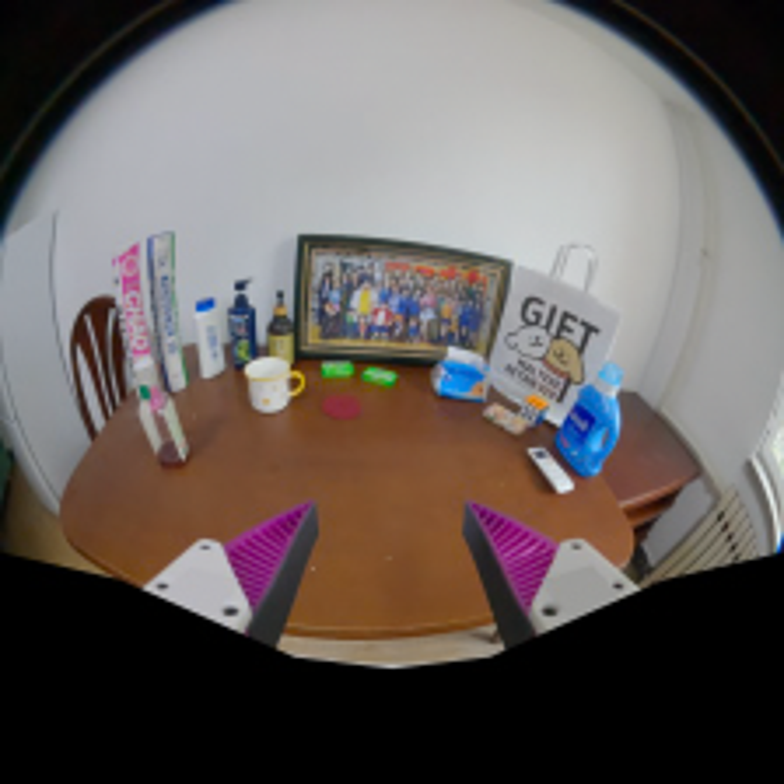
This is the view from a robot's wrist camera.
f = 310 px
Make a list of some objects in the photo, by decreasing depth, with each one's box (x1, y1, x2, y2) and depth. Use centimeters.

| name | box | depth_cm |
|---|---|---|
| framed group photo | [294, 234, 511, 364] | 79.3 |
| green small box | [322, 360, 354, 378] | 76.3 |
| green small box | [360, 368, 399, 385] | 75.8 |
| blue tissue pack | [430, 350, 490, 402] | 75.2 |
| red round coaster | [322, 396, 360, 420] | 66.4 |
| dark blue pump bottle | [228, 280, 256, 368] | 65.7 |
| white gift bag | [490, 245, 620, 427] | 65.5 |
| white remote control | [528, 448, 574, 494] | 59.4 |
| white mug | [245, 357, 304, 413] | 56.8 |
| blue detergent bottle | [556, 364, 623, 476] | 53.7 |

